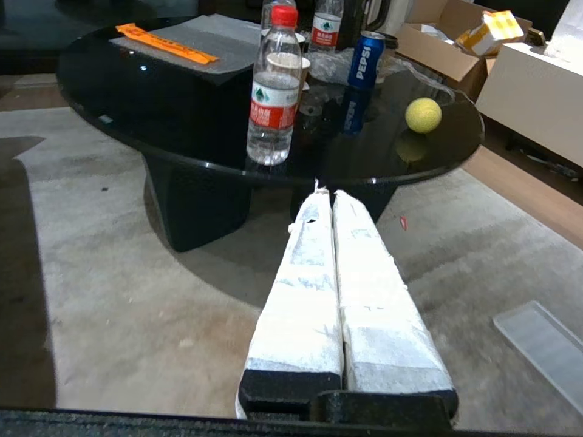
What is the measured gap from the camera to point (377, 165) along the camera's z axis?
635 millimetres

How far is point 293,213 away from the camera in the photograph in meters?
1.155

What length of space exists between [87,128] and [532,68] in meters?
1.771

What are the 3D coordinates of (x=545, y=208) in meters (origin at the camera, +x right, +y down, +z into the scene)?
(0.964, -0.038, 1.477)

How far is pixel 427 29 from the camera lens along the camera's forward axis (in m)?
2.136

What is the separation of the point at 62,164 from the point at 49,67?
785mm

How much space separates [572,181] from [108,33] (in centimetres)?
182.2

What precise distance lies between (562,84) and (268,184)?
5.124 ft

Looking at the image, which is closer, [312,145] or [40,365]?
[312,145]

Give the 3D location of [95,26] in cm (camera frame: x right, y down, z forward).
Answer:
(-85.0, -83.2, 170.4)

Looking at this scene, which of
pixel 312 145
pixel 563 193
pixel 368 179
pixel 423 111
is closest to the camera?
pixel 368 179

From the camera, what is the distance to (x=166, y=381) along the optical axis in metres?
0.745

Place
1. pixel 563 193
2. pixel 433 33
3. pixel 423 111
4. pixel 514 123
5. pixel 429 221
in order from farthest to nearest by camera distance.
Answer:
pixel 433 33
pixel 514 123
pixel 563 193
pixel 429 221
pixel 423 111

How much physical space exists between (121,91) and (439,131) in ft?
2.009

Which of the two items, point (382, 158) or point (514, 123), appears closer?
point (382, 158)

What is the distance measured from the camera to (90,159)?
124.2 cm

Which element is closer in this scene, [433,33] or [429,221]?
[429,221]

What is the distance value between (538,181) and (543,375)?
3.353 feet

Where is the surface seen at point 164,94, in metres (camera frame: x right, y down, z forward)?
(-0.233, -0.228, 0.725)

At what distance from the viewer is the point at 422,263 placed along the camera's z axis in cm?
111.7

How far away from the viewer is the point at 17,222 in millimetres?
996

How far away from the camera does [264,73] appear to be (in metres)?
0.502

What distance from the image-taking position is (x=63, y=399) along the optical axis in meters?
0.691
